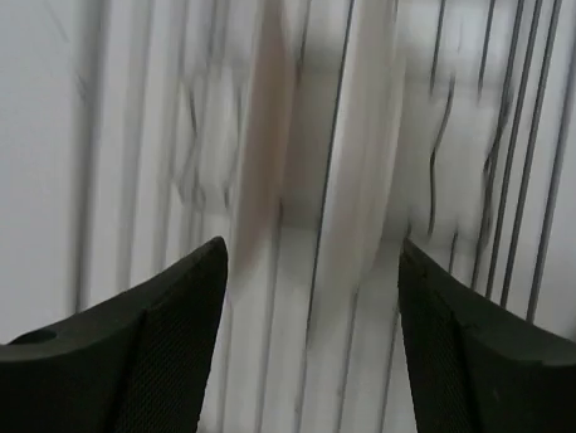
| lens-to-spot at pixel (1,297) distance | 18.3 in |
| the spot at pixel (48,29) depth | 15.6 in |
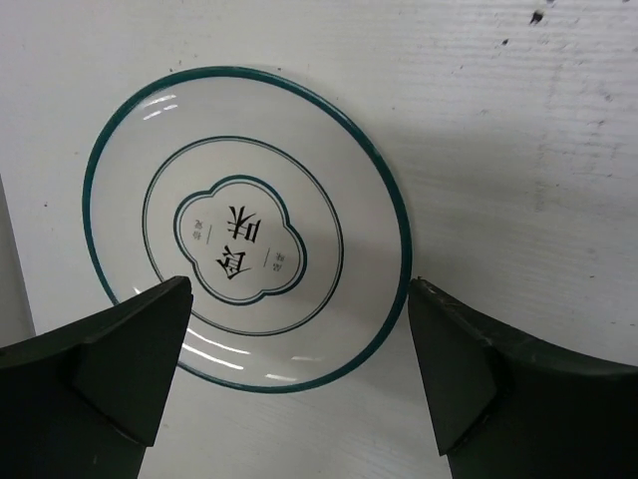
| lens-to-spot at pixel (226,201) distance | 8.8 in |
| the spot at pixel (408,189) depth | 7.2 in |
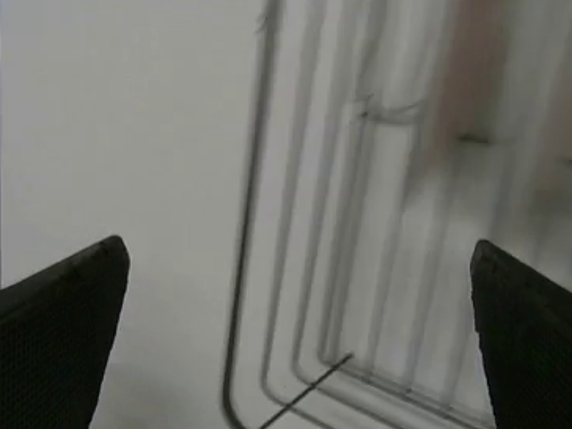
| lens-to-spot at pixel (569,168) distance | 14.4 in |
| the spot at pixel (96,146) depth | 24.0 in |
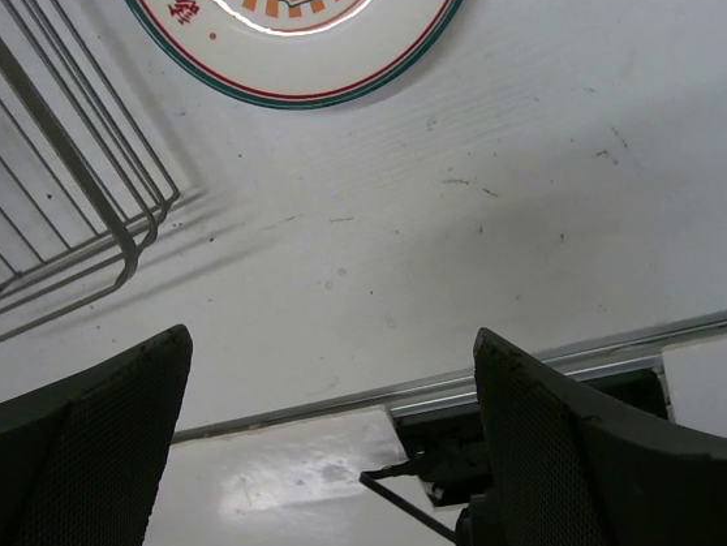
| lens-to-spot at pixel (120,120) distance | 13.3 in |
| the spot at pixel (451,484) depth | 17.4 in |
